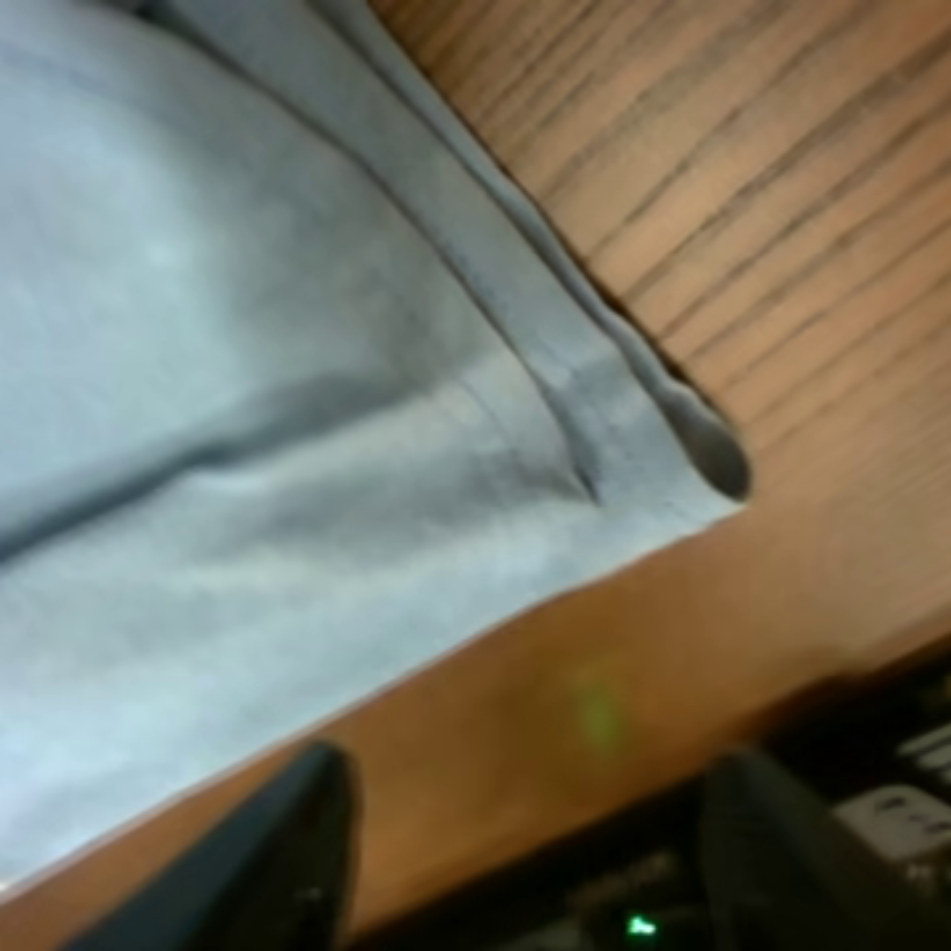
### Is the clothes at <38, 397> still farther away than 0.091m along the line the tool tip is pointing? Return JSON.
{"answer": false}

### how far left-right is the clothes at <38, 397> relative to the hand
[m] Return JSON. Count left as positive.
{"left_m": 0.081}

